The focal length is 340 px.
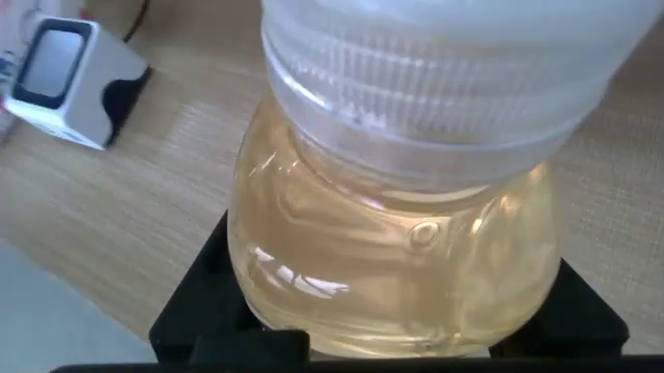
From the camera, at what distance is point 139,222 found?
328 mm

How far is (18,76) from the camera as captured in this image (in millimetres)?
342

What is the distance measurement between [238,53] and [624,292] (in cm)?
39.5

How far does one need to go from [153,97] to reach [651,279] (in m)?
0.47

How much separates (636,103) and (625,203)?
77mm

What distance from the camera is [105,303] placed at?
11.99 inches

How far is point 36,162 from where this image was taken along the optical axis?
40.8cm

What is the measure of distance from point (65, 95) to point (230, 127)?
15.0 cm

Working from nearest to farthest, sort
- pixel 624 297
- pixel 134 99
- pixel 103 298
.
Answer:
pixel 624 297 → pixel 103 298 → pixel 134 99

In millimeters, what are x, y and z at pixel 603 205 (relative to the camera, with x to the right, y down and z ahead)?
(180, 13, 221)

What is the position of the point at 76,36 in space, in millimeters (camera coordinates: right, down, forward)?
(-249, -147, 332)

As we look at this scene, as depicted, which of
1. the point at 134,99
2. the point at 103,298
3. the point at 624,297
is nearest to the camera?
the point at 624,297

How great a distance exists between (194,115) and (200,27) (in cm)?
13.5

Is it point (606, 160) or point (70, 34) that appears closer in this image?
point (606, 160)

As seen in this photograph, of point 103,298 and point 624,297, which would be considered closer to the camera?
point 624,297

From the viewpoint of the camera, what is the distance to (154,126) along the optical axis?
373 millimetres

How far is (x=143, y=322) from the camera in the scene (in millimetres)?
286

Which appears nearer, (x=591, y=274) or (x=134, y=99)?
(x=591, y=274)

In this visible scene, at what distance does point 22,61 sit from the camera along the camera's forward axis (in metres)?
0.35

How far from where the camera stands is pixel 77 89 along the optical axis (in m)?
0.32

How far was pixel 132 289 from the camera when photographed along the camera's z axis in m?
0.30

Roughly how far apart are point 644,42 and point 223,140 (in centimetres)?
35.7

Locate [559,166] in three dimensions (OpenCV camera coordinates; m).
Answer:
(0.162, -0.014, 0.237)
